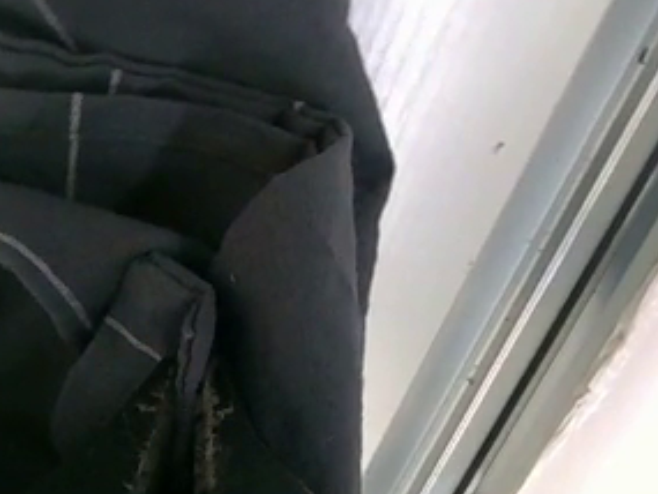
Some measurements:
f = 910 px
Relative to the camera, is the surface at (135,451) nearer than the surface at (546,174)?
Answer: Yes
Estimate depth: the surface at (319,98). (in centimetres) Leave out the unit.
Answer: 18.8
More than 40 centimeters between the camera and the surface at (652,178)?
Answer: No
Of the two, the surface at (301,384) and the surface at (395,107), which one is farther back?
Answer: surface at (395,107)
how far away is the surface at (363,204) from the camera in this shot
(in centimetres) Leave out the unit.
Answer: 19.6
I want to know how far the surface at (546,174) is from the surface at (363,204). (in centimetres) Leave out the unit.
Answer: 5.3
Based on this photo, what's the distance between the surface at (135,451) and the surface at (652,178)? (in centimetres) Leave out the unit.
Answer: 16.9
